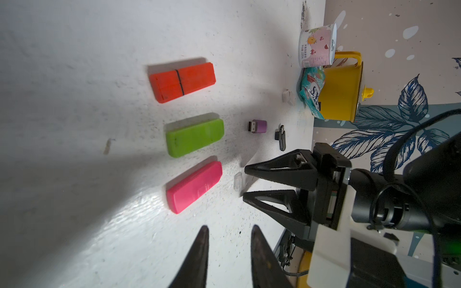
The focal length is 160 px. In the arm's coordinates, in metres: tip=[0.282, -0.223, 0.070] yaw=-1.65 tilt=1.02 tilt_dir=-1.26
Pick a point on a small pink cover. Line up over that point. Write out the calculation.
Small pink cover: at (199, 182)
Spot straight below the gripper: (178, 208)
Offset right in the picture ≈ 0.021 m
Offset up in the picture ≈ 0.013 m
Picture right, in the arm's axes = (cos(yaw), sin(yaw)) = (cos(-1.65), sin(-1.65)) = (-0.079, -0.997)
Picture up, in the arm's axes = (-sin(yaw), cos(yaw)) = (0.997, -0.079)
Move = offset right · picture right + offset up · picture up = 0.021 · (-0.079, -0.997) + 0.013 · (0.997, -0.079) = (0.011, -0.022) m
Goal = tip + move = (0.282, -0.223) + (0.011, -0.022) = (0.293, -0.245) m
Length of the move = √(0.011² + (-0.022)²) = 0.025 m
Lined up already (within 0.02 m)? 0.025 ≥ 0.02, so no
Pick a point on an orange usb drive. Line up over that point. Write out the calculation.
Orange usb drive: at (175, 83)
Spot straight below the gripper: (178, 208)
Offset right in the picture ≈ -0.001 m
Offset up in the picture ≈ 0.084 m
Picture right, in the arm's axes = (cos(yaw), sin(yaw)) = (cos(-1.65), sin(-1.65)) = (-0.079, -0.997)
Picture up, in the arm's axes = (-sin(yaw), cos(yaw)) = (0.997, -0.079)
Move = offset right · picture right + offset up · picture up = -0.001 · (-0.079, -0.997) + 0.084 · (0.997, -0.079) = (0.084, -0.006) m
Goal = tip + move = (0.282, -0.223) + (0.084, -0.006) = (0.366, -0.229) m
Length of the move = √(0.084² + (-0.006)²) = 0.084 m
Lined up already (within 0.02 m)? 0.084 ≥ 0.02, so no
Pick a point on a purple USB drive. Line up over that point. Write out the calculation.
Purple USB drive: at (257, 125)
Spot straight below the gripper: (178, 208)
Offset right in the picture ≈ 0.125 m
Offset up in the picture ≈ 0.052 m
Picture right, in the arm's axes = (cos(yaw), sin(yaw)) = (cos(-1.65), sin(-1.65)) = (-0.079, -0.997)
Picture up, in the arm's axes = (-sin(yaw), cos(yaw)) = (0.997, -0.079)
Move = offset right · picture right + offset up · picture up = 0.125 · (-0.079, -0.997) + 0.052 · (0.997, -0.079) = (0.042, -0.129) m
Goal = tip + move = (0.282, -0.223) + (0.042, -0.129) = (0.324, -0.352) m
Length of the move = √(0.042² + (-0.129)²) = 0.136 m
Lined up already (within 0.02 m)? 0.136 ≥ 0.02, so no
